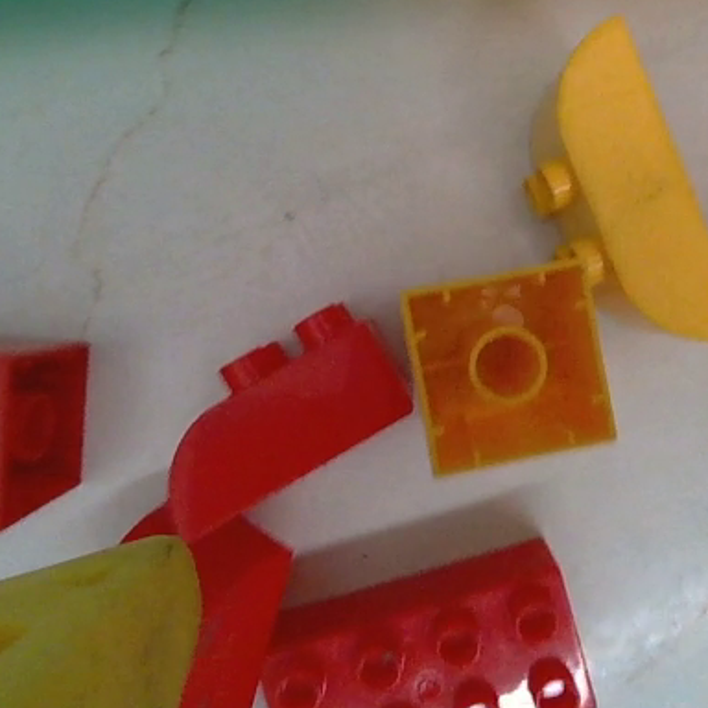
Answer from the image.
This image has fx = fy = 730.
Input: Should a gripper that must stay clear of the curved red brick @ (288, 415) avoid moving left from the upside-down orange brick @ (509, 367), as seen by the camera?
Output: Yes
Input: To nest the curved red brick @ (288, 415) onto the red studded brick @ (419, 653), which horizontal direction must the curved red brick @ (288, 415) move as the camera sees it: left or right?
Output: Right
Input: Plotting raw top-origin pixel (x, y) centers on a standard y-up chart, which point sits nearer the chart's top, the red studded brick @ (419, 653) or the curved red brick @ (288, 415)?
Output: The red studded brick
Input: If you crop this photo from the bottom edge upward, is the curved red brick @ (288, 415) the last of the two to be cut away, compared with the red studded brick @ (419, 653)?
Output: Yes
